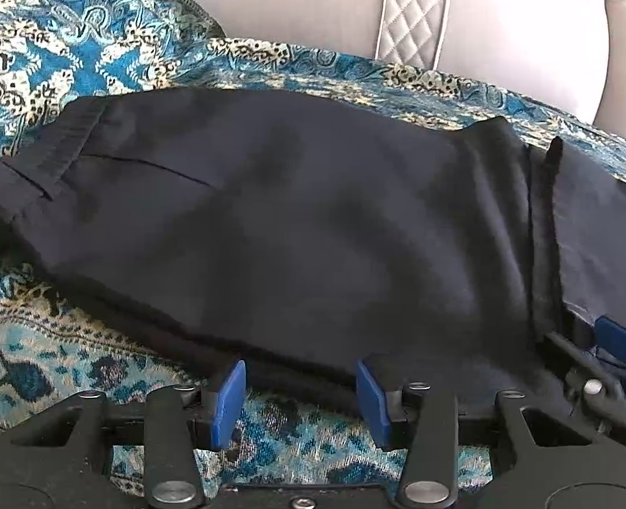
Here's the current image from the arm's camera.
**what depth is the pants @ x=282, y=223 at
Roughly is fine. Write numbers in words.**
Twenty-four centimetres.

**How far apart are point x=337, y=446 and the pants @ x=282, y=223 in real space, point to point? Roughly is fine. Write numbers in words.**
Twelve centimetres.

**depth check: point x=91, y=353 vs point x=615, y=28, which is farther**
Point x=615, y=28.

**For the log: distance between point x=16, y=36 and point x=91, y=353? Roughly is fine. Write numbers in words.**
Thirty-one centimetres.

